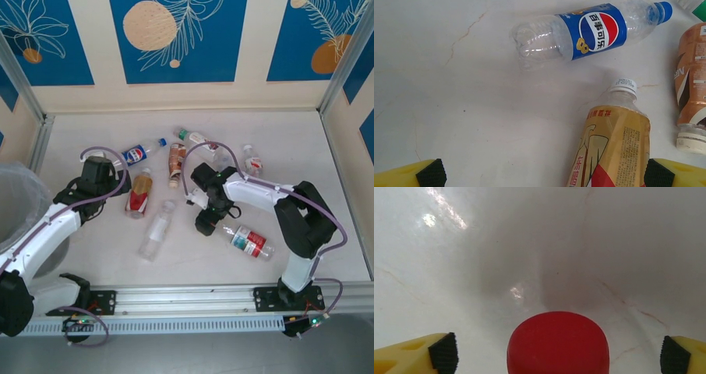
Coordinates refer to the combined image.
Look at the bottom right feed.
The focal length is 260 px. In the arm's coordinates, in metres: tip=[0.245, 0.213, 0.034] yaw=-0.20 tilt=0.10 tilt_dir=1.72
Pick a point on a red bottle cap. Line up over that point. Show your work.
Red bottle cap: at (559, 359)
Going straight down, the gripper lands at: (559, 346)
Error right in the image ≈ 0.001 m
Error up in the image ≈ 0.002 m
Image right, in the arm's axes = (cos(yaw), sin(yaw)) = (cos(-0.20), sin(-0.20)) = (0.980, -0.199)
Image up, in the arm's axes = (-sin(yaw), cos(yaw)) = (0.199, 0.980)
Move = error right * image right + error up * image up = 0.001 * (0.980, -0.199) + 0.002 * (0.199, 0.980) = (0.001, 0.002) m
Target = tip + move = (0.245, 0.213) + (0.001, 0.002) = (0.246, 0.215) m
Distance to move = sqrt(0.001^2 + 0.002^2) = 0.002 m
Lined up to begin with (within 0.02 m)? 0.002 < 0.02, so yes
